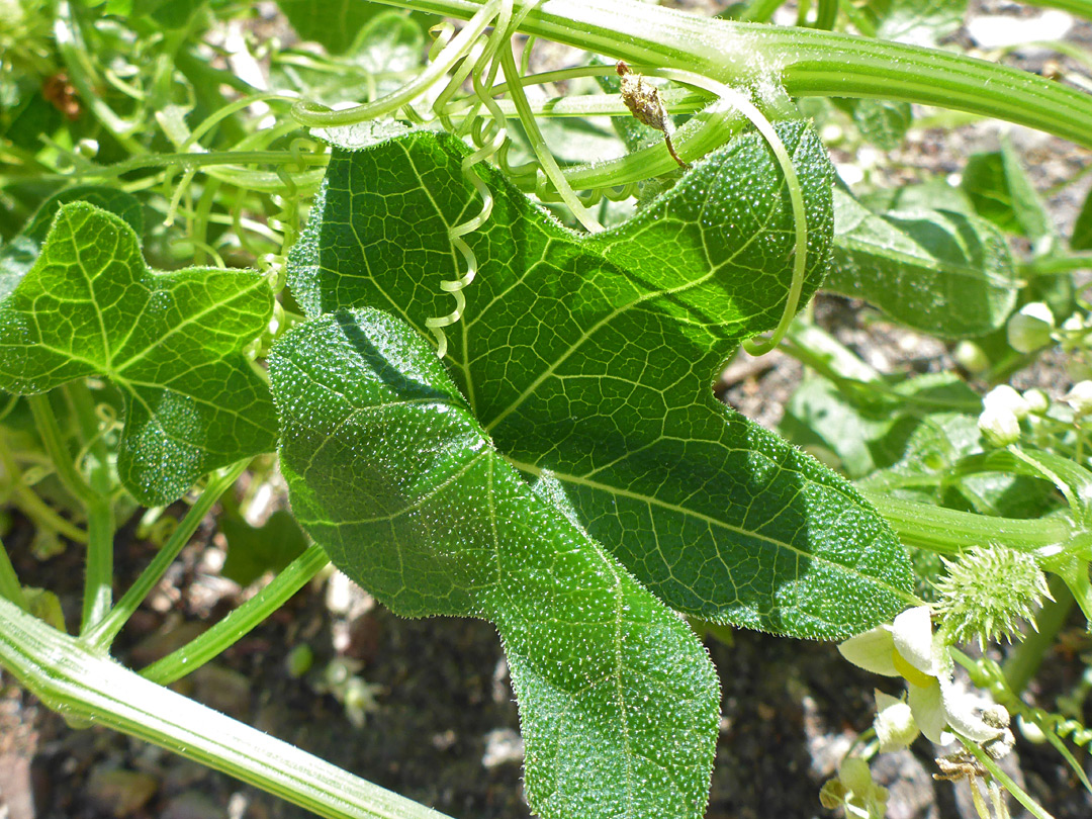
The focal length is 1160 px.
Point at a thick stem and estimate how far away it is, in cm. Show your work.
Position in the image: (966, 527)
Edge pixels: (860, 491), (1070, 540)
Apparent size = sqrt((1070 - 860)^2 + (540 - 491)^2) = 216 px
Physical size ≈ 1.8 cm
Depth = focal length * physical size / apparent size = 1160 * 1.8 / 216 = 9.7 cm
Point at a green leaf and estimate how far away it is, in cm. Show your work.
Position in the image: (626, 367)
Edge pixels: (368, 149), (901, 608)
Apparent size = sqrt((901 - 368)^2 + (608 - 149)^2) = 703 px
Physical size ≈ 5.7 cm
Depth = focal length * physical size / apparent size = 1160 * 5.7 / 703 = 9.4 cm
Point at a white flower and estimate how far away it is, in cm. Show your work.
Position in the image: (920, 676)
Edge pixels: (876, 627), (981, 741)
Apparent size = sqrt((981 - 876)^2 + (741 - 627)^2) = 155 px
Physical size ≈ 1.3 cm
Depth = focal length * physical size / apparent size = 1160 * 1.3 / 155 = 9.7 cm
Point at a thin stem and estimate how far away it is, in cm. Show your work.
Position in the image: (95, 511)
Edge pixels: (84, 382), (101, 618)
Apparent size = sqrt((101 - 84)^2 + (618 - 382)^2) = 237 px
Physical size ≈ 2.5 cm
Depth = focal length * physical size / apparent size = 1160 * 2.5 / 237 = 12.2 cm
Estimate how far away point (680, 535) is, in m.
0.10
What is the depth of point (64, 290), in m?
0.10
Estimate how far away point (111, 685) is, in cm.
10.5
